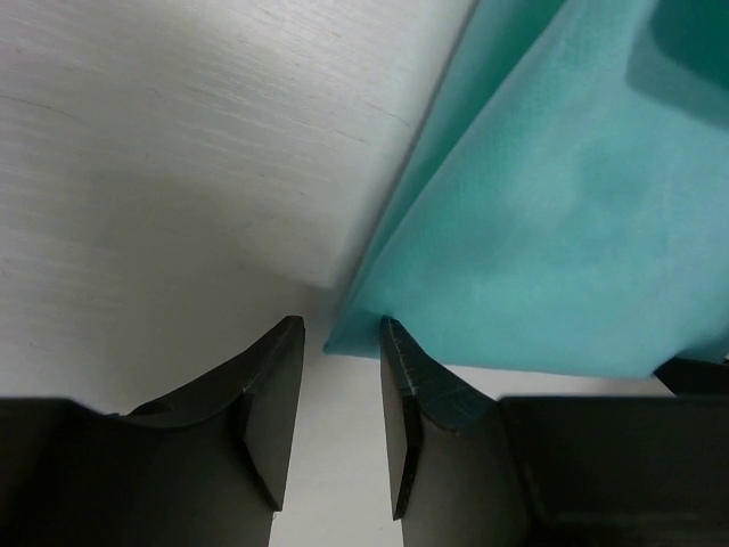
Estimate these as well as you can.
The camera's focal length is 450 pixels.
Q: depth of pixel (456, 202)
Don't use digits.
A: Six inches.
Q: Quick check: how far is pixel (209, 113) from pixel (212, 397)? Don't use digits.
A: Three inches.
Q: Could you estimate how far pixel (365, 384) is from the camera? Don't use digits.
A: Seven inches.
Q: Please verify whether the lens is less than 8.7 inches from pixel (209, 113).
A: Yes.
